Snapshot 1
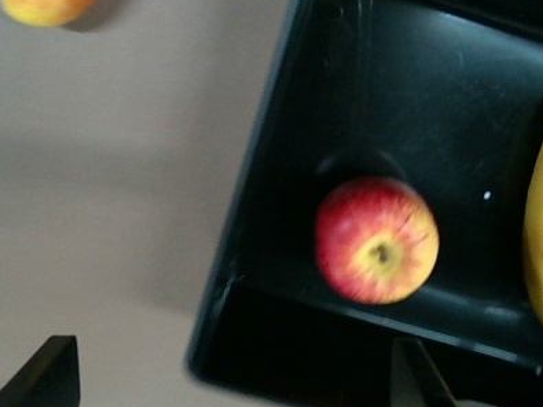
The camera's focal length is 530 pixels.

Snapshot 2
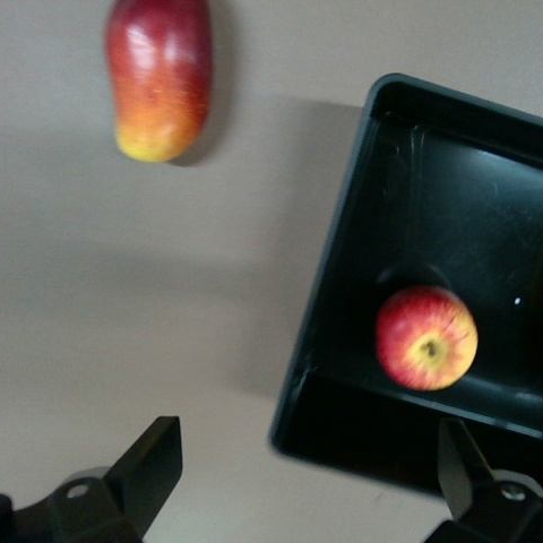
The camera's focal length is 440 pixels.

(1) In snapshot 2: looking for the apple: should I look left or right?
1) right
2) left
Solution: 1
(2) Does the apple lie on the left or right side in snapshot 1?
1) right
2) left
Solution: 1
